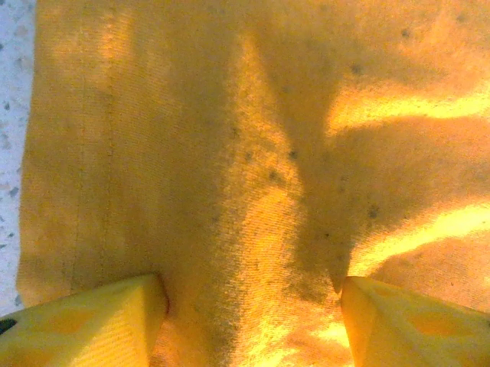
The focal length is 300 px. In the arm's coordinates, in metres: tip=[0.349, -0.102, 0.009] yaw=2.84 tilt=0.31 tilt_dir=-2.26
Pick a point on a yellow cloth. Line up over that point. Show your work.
Yellow cloth: at (256, 152)
Spot straight below the gripper: (249, 292)
Gap right in the picture ≈ 0.002 m
Gap up in the picture ≈ 0.045 m
Picture right, in the arm's axes = (cos(yaw), sin(yaw)) = (cos(2.84), sin(2.84)) = (-0.955, 0.297)
Picture up, in the arm's axes = (-sin(yaw), cos(yaw)) = (-0.297, -0.955)
Move = gap right × picture right + gap up × picture up = 0.002 × (-0.955, 0.297) + 0.045 × (-0.297, -0.955) = (-0.015, -0.042) m
Goal = tip + move = (0.349, -0.102) + (-0.015, -0.042) = (0.334, -0.144) m
Length of the move = √((-0.015)² + (-0.042)²) = 0.045 m
Lined up before moving (within 0.02 m)? 0.045 ≥ 0.02, so no
